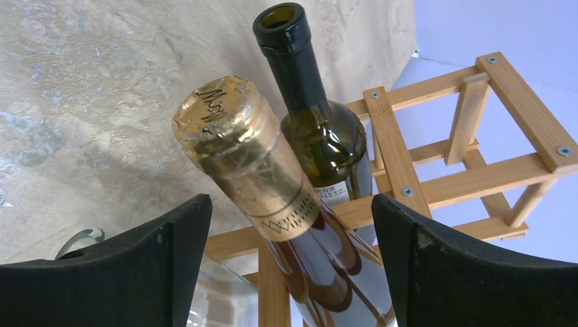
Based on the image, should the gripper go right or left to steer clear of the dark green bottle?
left
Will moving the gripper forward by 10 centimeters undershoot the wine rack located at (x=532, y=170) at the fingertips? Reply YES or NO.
NO
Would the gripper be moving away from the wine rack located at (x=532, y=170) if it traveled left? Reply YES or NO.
YES
